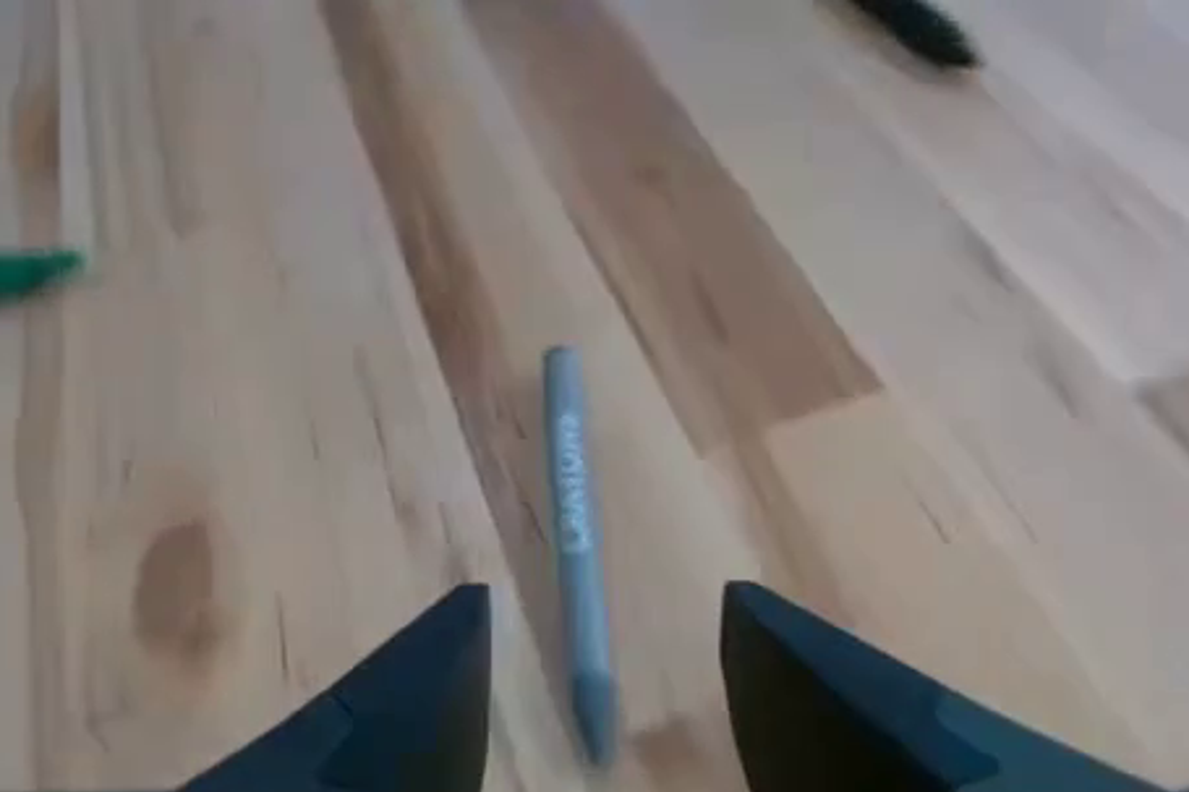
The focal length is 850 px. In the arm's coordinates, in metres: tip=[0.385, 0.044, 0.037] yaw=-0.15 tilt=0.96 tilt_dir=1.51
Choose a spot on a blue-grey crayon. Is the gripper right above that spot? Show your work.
Blue-grey crayon: at (563, 377)
Spot straight below the gripper: (632, 727)
Offset right in the picture ≈ -0.009 m
Offset up in the picture ≈ 0.073 m
Picture right, in the arm's axes = (cos(yaw), sin(yaw)) = (cos(-0.15), sin(-0.15)) = (0.989, -0.149)
Picture up, in the arm's axes = (-sin(yaw), cos(yaw)) = (0.149, 0.989)
Move = offset right · picture right + offset up · picture up = -0.009 · (0.989, -0.149) + 0.073 · (0.149, 0.989) = (0.002, 0.074) m
Target = tip + move = (0.385, 0.044) + (0.002, 0.074) = (0.387, 0.118) m
Length of the move = √(0.002² + 0.074²) = 0.074 m
Lined up (within 0.02 m)? 0.074 ≥ 0.02, so no
